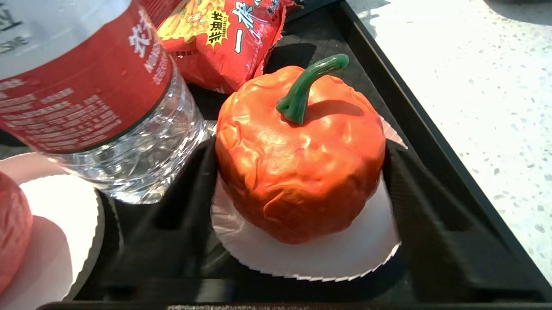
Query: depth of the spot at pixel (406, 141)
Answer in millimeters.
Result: 163 mm from the camera.
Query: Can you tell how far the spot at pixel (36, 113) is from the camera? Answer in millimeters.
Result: It's 85 mm away.
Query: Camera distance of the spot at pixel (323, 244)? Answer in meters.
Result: About 0.128 m.
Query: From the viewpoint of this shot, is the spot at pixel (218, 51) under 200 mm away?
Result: Yes.
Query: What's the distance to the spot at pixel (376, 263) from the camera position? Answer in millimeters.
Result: Estimated at 119 mm.
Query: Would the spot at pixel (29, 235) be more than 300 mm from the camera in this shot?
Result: No.
